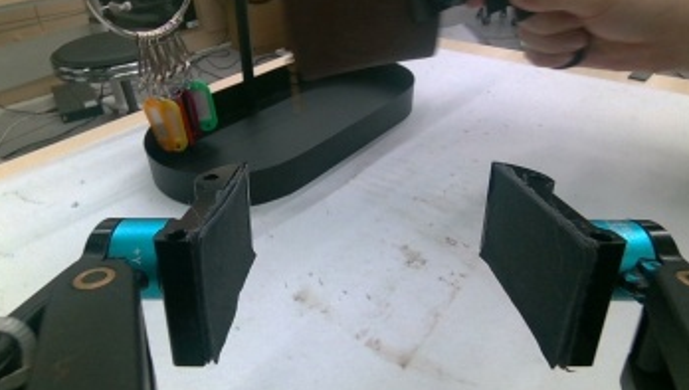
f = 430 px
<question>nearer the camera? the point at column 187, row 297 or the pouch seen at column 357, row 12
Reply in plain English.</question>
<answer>The point at column 187, row 297, by the look of it.</answer>
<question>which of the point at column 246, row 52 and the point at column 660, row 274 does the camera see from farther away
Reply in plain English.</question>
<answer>The point at column 246, row 52 is more distant.</answer>
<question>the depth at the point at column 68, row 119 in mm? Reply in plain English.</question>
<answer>Estimated at 1921 mm.</answer>
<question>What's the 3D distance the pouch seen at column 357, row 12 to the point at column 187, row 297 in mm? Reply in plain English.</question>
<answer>About 238 mm apart.</answer>
